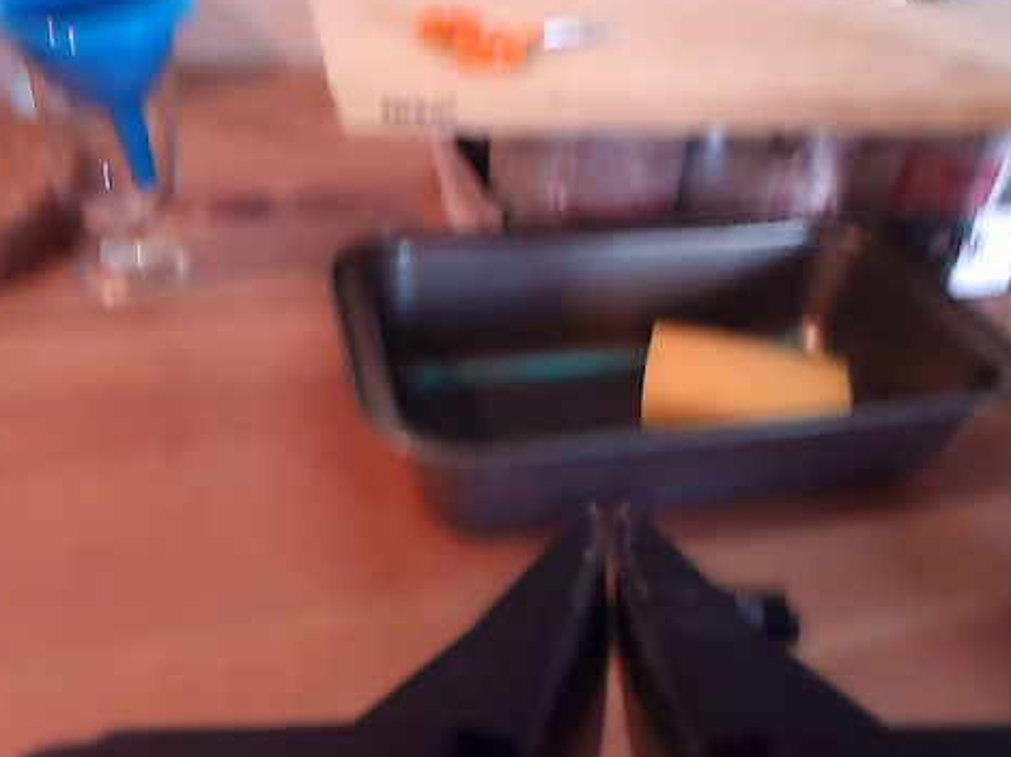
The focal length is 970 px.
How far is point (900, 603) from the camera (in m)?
0.37
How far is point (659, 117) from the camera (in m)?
0.41
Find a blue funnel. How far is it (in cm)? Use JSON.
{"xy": [95, 33], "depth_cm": 39.7}
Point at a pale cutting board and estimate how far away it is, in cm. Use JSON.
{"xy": [777, 44], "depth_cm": 48.4}
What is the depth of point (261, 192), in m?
0.58
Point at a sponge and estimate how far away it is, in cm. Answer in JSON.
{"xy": [738, 381], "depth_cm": 43.4}
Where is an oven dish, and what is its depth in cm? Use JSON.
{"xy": [521, 467], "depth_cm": 32.6}
